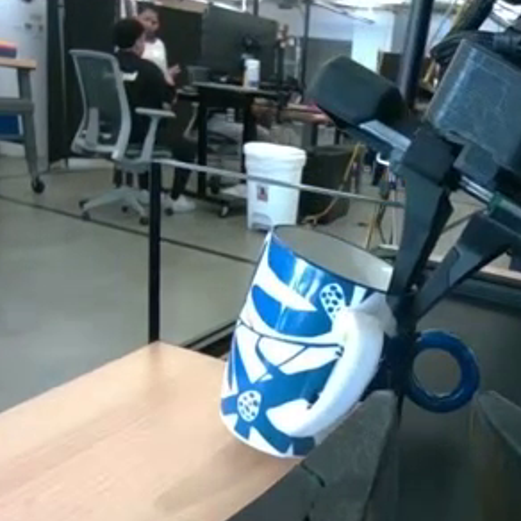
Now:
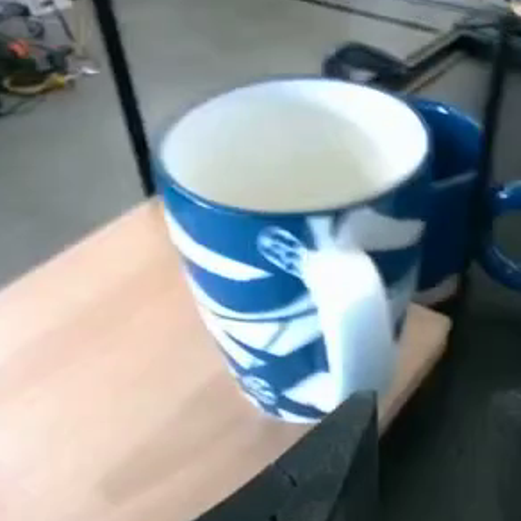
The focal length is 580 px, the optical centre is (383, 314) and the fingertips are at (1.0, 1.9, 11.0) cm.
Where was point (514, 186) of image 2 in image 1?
[428, 331]
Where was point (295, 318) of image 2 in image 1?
[317, 347]
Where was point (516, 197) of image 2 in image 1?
[430, 338]
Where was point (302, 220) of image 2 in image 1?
[352, 285]
